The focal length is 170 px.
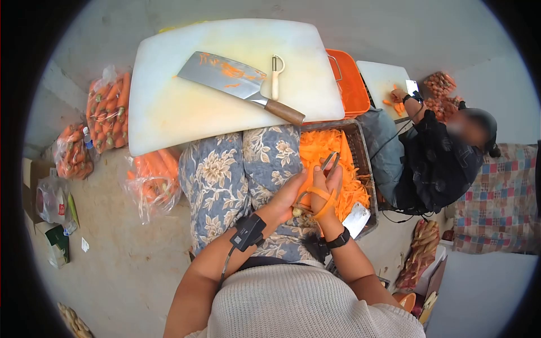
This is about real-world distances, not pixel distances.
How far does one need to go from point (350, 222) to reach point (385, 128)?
0.428 m

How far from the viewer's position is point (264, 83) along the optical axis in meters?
0.352

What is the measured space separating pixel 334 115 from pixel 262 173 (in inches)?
9.28

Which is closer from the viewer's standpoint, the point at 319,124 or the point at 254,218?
the point at 254,218

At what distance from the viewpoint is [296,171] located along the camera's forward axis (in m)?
0.422

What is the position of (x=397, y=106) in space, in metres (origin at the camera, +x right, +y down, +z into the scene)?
(0.630, -0.409, 0.765)

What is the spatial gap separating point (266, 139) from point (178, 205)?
22.43 inches

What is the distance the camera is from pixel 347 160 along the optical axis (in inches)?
28.46

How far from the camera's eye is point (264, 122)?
363mm

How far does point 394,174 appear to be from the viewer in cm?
68.8

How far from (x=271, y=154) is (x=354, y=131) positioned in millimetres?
470

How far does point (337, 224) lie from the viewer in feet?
1.144

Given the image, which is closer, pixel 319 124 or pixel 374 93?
pixel 319 124

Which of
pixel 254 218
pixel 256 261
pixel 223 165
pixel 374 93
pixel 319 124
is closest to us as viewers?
pixel 254 218

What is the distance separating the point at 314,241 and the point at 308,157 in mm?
296

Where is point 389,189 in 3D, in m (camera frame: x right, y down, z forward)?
(0.509, 0.054, 0.747)

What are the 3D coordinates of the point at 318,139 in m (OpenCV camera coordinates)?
(0.125, -0.152, 0.649)

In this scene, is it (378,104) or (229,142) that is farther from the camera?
(378,104)

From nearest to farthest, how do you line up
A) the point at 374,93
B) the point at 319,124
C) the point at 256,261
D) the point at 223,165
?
1. the point at 256,261
2. the point at 223,165
3. the point at 319,124
4. the point at 374,93

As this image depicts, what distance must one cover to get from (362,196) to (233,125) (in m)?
0.608

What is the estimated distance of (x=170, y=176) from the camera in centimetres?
50.7

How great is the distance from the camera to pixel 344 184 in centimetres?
69.6

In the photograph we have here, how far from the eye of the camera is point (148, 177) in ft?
1.370
